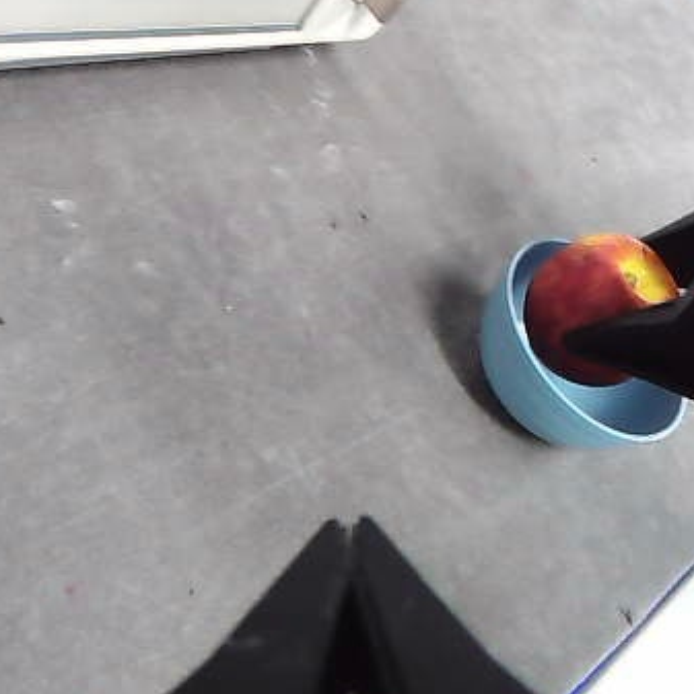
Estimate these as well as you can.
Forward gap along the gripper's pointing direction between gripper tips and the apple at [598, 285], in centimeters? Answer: approximately 33.3 cm
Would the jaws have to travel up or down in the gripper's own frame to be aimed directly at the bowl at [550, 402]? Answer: down
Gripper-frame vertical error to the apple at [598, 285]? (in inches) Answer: 3.0 in down
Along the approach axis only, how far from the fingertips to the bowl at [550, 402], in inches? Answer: approximately 11.8 in
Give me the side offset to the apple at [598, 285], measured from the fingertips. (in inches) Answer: 4.7 in to the right
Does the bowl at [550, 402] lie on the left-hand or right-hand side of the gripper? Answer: right
